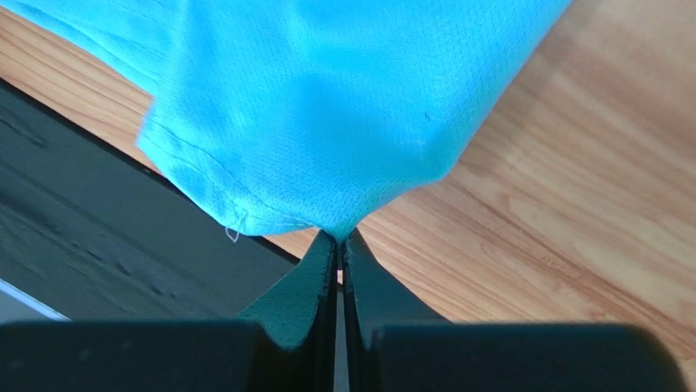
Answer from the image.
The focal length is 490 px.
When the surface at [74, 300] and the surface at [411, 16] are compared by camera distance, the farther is the surface at [74, 300].
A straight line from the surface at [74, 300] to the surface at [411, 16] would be 22.8 centimetres long.
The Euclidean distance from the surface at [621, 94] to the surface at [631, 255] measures 6.0 centimetres.
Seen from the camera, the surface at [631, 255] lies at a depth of 17.1 centimetres.
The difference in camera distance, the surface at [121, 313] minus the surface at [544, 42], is 11.0 centimetres.
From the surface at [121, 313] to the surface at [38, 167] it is 8.5 centimetres.
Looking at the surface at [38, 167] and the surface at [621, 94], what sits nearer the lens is the surface at [621, 94].
